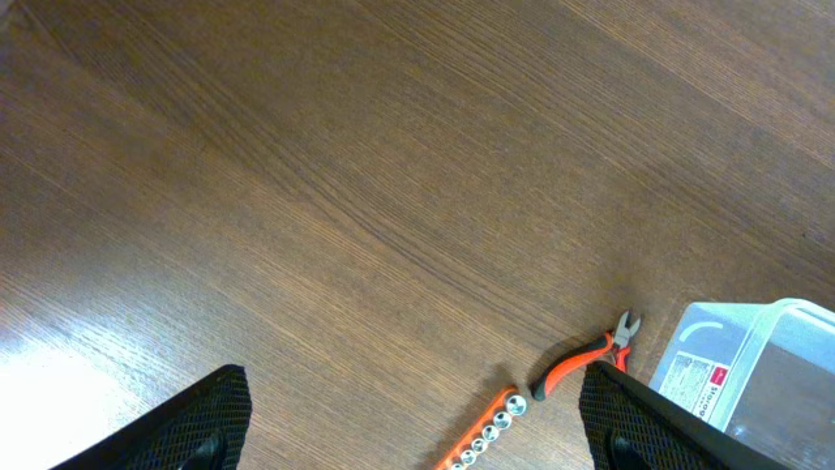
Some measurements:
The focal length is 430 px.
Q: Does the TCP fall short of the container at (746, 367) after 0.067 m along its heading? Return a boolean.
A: true
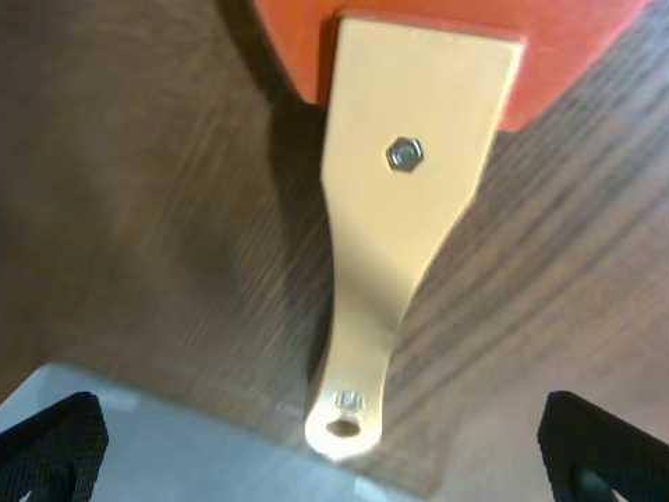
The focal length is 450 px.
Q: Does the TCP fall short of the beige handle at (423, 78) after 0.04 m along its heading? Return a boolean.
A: false
